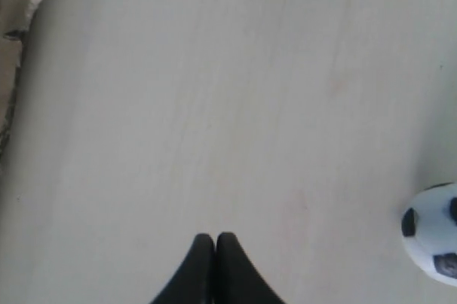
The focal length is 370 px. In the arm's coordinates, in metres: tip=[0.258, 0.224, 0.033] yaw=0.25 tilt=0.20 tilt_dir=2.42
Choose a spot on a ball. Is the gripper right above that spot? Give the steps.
Ball: pixel (431, 218)
Spot straight below the gripper: (226, 219)
Offset right in the picture ≈ 0.069 m
Offset up in the picture ≈ 0.014 m
Picture right, in the arm's axes = (cos(yaw), sin(yaw)) = (cos(0.25), sin(0.25)) = (0.969, 0.247)
Picture up, in the arm's axes = (-sin(yaw), cos(yaw)) = (-0.247, 0.969)
Move = offset right · picture right + offset up · picture up = 0.069 · (0.969, 0.247) + 0.014 · (-0.247, 0.969) = (0.063, 0.031) m
New position = tip + move = (0.258, 0.224) + (0.063, 0.031) = (0.321, 0.255) m
Distance to move = √(0.063² + 0.031²) = 0.070 m
Lined up (within 0.02 m)? 0.070 ≥ 0.02, so no
